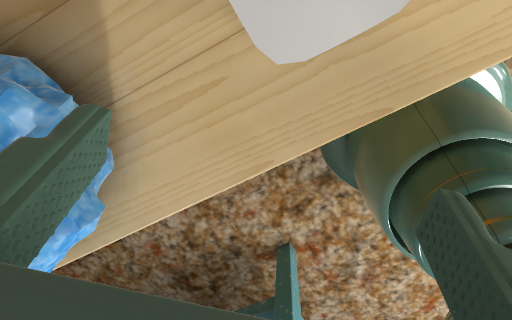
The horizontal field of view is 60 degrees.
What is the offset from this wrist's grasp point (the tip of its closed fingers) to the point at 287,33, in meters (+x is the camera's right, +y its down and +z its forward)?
(0.014, -0.080, 0.113)

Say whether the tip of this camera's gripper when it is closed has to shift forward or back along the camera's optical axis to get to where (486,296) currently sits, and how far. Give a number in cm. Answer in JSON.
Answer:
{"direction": "back", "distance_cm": 4.0}

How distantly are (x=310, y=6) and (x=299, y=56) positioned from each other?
30 mm

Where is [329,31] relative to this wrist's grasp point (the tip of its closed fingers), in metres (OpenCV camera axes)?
(0.038, -0.081, 0.112)

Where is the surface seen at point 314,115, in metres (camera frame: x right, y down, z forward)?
(0.055, -0.042, 0.421)

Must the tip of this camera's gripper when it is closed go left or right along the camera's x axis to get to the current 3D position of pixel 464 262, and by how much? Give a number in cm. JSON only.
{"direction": "right", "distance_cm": 5.4}

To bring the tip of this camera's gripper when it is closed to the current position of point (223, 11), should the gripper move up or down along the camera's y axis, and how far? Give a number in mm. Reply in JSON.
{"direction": "up", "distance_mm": 131}

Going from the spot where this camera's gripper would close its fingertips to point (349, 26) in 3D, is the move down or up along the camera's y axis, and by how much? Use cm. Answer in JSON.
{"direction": "up", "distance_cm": 8.3}

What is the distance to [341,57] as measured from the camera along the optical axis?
394mm

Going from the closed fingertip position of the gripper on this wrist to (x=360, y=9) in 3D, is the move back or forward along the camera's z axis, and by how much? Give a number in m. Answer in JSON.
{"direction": "forward", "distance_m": 0.105}

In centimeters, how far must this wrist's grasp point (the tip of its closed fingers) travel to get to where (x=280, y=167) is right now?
127.7

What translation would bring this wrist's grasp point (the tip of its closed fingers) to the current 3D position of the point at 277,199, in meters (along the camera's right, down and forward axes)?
(0.066, 0.127, 1.332)

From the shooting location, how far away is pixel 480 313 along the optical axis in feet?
0.372

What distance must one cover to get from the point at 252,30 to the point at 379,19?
7.4 cm

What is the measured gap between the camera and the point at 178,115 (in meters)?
0.426

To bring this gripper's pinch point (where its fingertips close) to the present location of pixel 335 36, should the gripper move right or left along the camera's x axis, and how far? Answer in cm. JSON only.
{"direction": "right", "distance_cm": 4.2}

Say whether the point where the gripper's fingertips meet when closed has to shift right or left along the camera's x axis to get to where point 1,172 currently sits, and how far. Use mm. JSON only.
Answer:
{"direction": "left", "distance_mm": 63}

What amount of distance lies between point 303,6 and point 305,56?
0.096 feet

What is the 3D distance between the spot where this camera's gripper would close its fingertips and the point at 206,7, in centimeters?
26.7

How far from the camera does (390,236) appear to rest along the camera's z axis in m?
0.885
